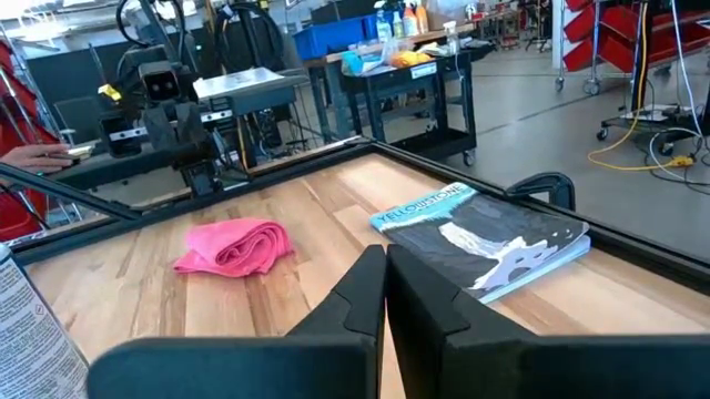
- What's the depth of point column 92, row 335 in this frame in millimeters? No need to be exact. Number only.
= 400
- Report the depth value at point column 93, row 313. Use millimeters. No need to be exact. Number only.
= 438
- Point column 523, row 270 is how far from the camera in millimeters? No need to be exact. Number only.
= 345
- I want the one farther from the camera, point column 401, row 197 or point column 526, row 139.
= point column 526, row 139
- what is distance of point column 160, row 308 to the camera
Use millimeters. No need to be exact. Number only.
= 422
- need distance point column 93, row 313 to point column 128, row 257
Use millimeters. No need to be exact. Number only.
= 138
